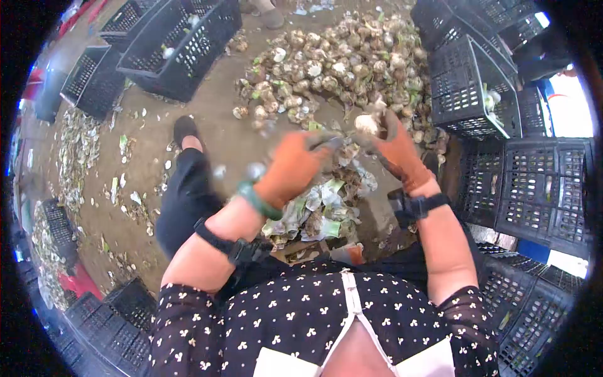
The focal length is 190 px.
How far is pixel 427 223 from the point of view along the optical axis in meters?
0.248

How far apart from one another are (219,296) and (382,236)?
2.029 ft

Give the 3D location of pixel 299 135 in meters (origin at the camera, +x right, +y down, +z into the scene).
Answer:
(-0.005, -0.066, 0.246)

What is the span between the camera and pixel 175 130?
0.571 meters

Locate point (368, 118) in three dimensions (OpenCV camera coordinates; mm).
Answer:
(106, -110, 291)

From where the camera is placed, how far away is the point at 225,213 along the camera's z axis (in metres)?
0.227

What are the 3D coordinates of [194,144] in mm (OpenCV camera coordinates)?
(-343, -132, 532)

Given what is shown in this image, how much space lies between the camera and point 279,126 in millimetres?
620

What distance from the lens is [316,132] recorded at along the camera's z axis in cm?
25.6

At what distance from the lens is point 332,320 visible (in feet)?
0.524

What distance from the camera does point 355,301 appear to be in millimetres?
179

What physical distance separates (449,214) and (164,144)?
2.716 ft

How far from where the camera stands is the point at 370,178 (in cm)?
63.8

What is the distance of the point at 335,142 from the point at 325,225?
1.254 feet

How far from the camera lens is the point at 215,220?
0.733ft
